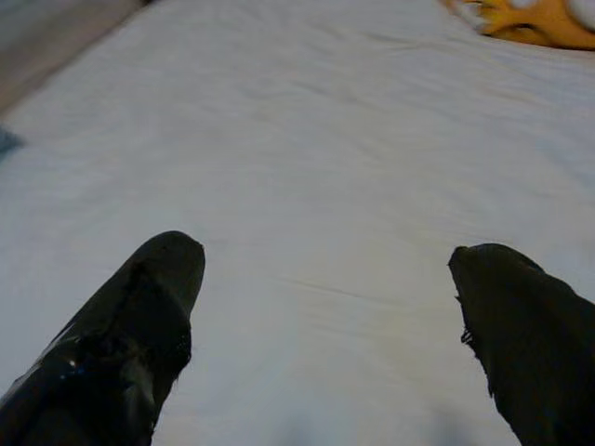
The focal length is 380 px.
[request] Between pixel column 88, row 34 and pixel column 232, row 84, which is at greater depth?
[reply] pixel column 88, row 34
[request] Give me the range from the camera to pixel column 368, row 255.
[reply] around 31.2 centimeters
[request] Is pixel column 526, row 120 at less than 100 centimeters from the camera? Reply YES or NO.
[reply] YES
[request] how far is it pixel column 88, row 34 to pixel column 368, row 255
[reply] around 85.7 centimeters
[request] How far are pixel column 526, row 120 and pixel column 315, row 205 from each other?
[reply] around 25.2 centimeters
